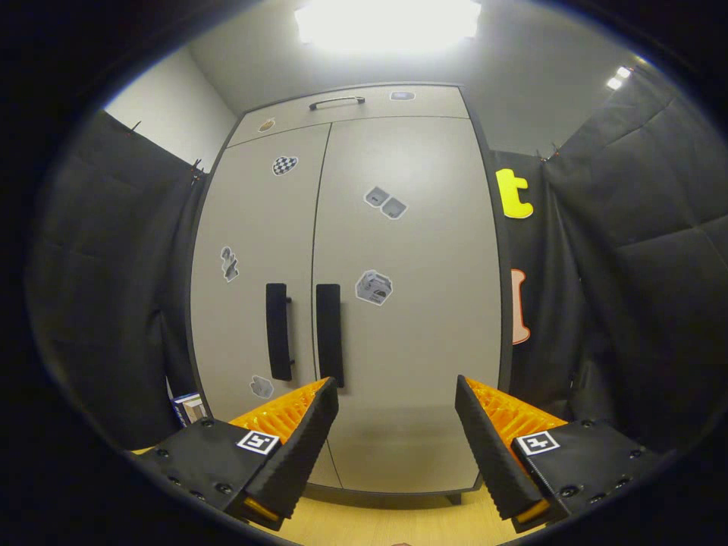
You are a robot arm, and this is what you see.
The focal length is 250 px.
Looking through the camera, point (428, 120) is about 311 millimeters away.
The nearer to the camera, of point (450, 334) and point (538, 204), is point (450, 334).
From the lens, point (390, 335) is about 274 millimeters away.
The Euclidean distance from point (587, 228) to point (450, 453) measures 718 millimeters.
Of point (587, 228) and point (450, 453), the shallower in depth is point (450, 453).
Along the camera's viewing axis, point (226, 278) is 348 millimeters out.
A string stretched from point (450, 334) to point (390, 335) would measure 70 millimeters.
